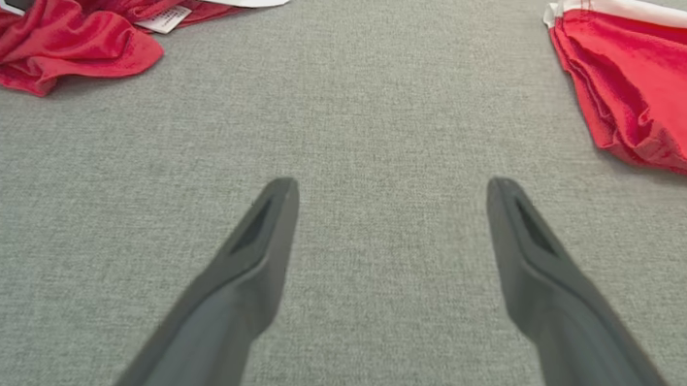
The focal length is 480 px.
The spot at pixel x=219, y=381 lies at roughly 7.3 cm from the camera.
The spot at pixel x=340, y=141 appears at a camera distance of 22.8 cm.
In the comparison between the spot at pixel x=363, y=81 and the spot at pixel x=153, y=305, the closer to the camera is the spot at pixel x=153, y=305.
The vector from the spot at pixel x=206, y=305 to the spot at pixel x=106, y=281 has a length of 12.7 cm.
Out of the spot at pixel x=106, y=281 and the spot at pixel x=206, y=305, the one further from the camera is the spot at pixel x=106, y=281.
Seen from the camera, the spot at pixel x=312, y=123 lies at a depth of 23.6 cm.
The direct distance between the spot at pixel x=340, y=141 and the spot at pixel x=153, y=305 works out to 10.6 cm.
